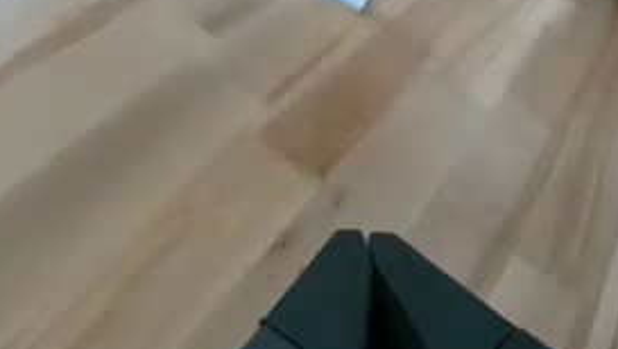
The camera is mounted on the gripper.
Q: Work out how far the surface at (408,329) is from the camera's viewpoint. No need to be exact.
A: The camera is 8 cm from the surface at (408,329).
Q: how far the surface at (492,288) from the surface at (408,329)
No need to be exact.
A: The distance is about 25 cm.
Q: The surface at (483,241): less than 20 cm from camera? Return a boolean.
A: False
